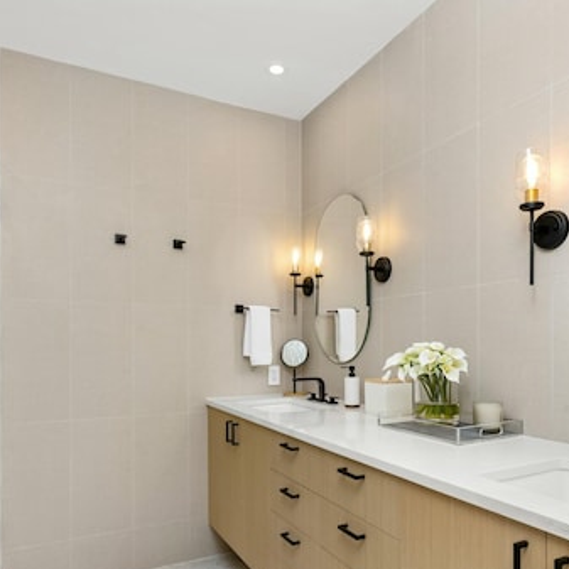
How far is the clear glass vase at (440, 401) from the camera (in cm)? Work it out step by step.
Edge pixels: (437, 374), (437, 421)
Real span ≈ 17.4 cm
Span in the image = 421 - 374 = 47 px
Focal length ≈ 510 px
Depth = focal length · real span / span in the image = 510 · 17.4 / 47 = 188.8 cm
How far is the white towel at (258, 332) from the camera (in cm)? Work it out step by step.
Edge pixels: (258, 305), (258, 366)
Real span ≈ 35.9 cm
Span in the image = 366 - 305 = 61 px
Depth = focal length · real span / span in the image = 510 · 35.9 / 61 = 300.1 cm
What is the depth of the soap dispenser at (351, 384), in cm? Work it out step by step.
Edge pixels: (351, 365), (351, 408)
Real span ≈ 21.3 cm
Span in the image = 408 - 365 = 43 px
Depth = focal length · real span / span in the image = 510 · 21.3 / 43 = 252.6 cm
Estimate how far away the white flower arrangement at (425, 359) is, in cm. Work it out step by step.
Edge pixels: (386, 359), (468, 363)
Real span ≈ 29.7 cm
Span in the image = √((468 - 386)² + (363 - 359)²) = 82 px
Depth = focal length · real span / span in the image = 510 · 29.7 / 82 = 184.7 cm
